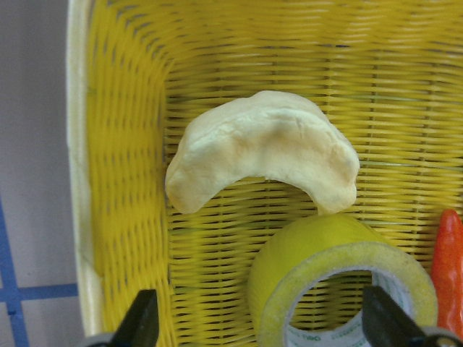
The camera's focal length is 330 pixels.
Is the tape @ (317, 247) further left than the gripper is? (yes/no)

No.

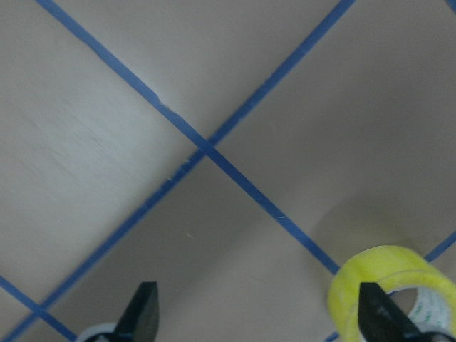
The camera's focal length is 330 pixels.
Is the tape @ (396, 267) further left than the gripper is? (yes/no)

No.

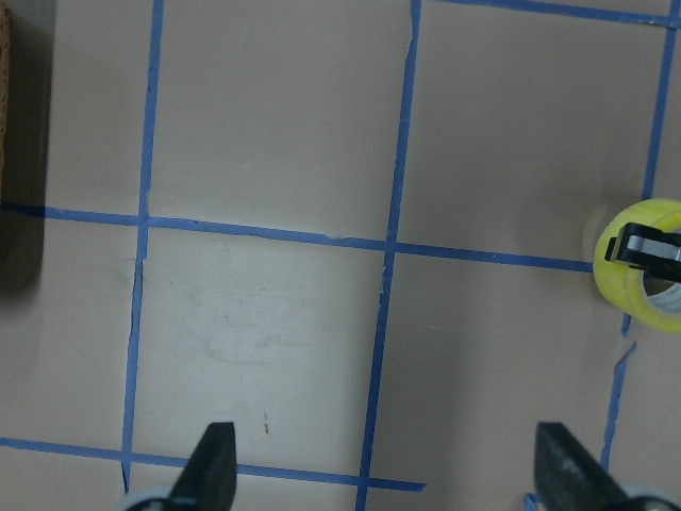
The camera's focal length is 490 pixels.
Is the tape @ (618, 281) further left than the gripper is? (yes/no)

No.

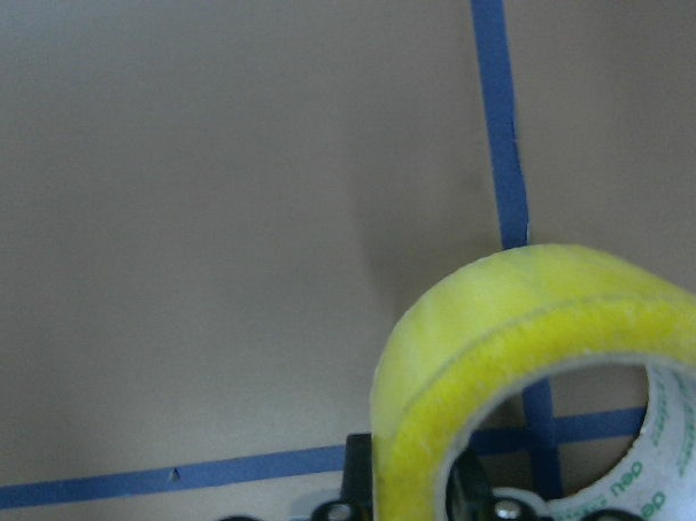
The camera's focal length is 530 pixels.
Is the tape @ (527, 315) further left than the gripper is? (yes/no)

No.

